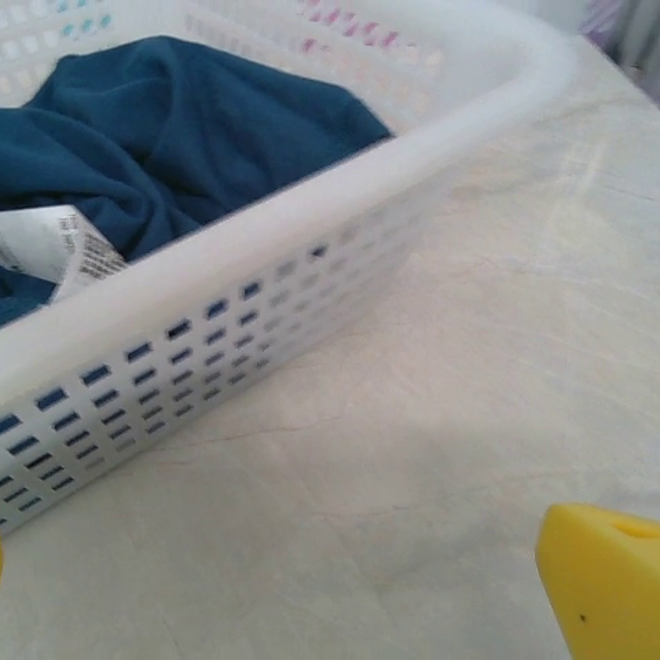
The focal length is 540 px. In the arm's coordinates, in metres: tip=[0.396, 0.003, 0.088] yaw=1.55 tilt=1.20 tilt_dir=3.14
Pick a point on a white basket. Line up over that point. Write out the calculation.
White basket: pixel (160, 347)
Going straight down, the gripper lands at: (279, 643)
Error right in the picture: about -0.026 m
Error up in the picture: about 0.048 m
Picture right, in the arm's axes = (cos(yaw), sin(yaw)) = (cos(1.55), sin(1.55)) = (0.021, 1.000)
Picture up, in the arm's axes = (-sin(yaw), cos(yaw)) = (-1.000, 0.021)
Move = error right * picture right + error up * picture up = -0.026 * (0.021, 1.000) + 0.048 * (-1.000, 0.021) = (-0.049, -0.025) m
Goal = tip + move = (0.396, 0.003) + (-0.049, -0.025) = (0.347, -0.022) m
Length of the move = sqrt((-0.049)^2 + (-0.025)^2) = 0.055 m
Already lined up (within 0.02 m)? 0.055 >= 0.02, so no
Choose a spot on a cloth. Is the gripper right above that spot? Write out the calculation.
Cloth: pixel (160, 134)
Going straight down, the gripper lands at: (279, 643)
Error right in the picture: about -0.046 m
Error up in the picture: about 0.186 m
Picture right, in the arm's axes = (cos(yaw), sin(yaw)) = (cos(1.55), sin(1.55)) = (0.021, 1.000)
Picture up, in the arm's axes = (-sin(yaw), cos(yaw)) = (-1.000, 0.021)
Move = error right * picture right + error up * picture up = -0.046 * (0.021, 1.000) + 0.186 * (-1.000, 0.021) = (-0.187, -0.042) m
Goal = tip + move = (0.396, 0.003) + (-0.187, -0.042) = (0.209, -0.039) m
Length of the move = sqrt((-0.187)^2 + (-0.042)^2) = 0.192 m
Lined up (within 0.02 m)? 0.192 >= 0.02, so no
